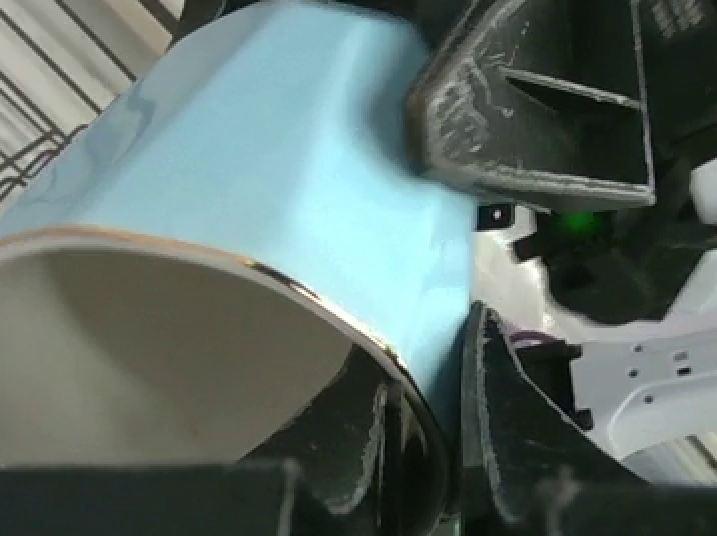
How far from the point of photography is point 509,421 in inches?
3.52

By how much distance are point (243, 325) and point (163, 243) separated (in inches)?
2.38

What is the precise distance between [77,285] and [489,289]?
1.991ft

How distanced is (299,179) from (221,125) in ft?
0.059

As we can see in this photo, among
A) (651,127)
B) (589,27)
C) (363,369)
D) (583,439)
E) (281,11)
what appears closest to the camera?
(583,439)

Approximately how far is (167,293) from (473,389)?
74mm

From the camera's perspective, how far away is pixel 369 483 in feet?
0.240

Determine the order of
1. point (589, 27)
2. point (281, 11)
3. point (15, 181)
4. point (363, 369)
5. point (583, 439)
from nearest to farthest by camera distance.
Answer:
point (583, 439), point (363, 369), point (281, 11), point (589, 27), point (15, 181)

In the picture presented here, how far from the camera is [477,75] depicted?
0.458 ft

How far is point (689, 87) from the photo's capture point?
25.4cm

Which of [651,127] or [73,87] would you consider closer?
[651,127]

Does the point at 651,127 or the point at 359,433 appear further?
the point at 651,127

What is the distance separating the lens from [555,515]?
33mm

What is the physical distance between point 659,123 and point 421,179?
16.9 centimetres

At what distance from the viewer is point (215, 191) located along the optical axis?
108 mm

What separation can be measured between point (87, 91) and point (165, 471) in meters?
0.526

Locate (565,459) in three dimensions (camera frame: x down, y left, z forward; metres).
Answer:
(0.019, -0.021, 0.078)

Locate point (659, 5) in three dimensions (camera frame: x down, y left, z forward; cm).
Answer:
(-8.9, -10.1, 25.1)

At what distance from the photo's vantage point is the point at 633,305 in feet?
1.035

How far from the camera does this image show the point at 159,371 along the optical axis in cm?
15.5

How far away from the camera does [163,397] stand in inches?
6.11

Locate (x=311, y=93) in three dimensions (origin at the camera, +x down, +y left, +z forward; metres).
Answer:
(-0.029, 0.007, 0.129)

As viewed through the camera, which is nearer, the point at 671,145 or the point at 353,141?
the point at 353,141
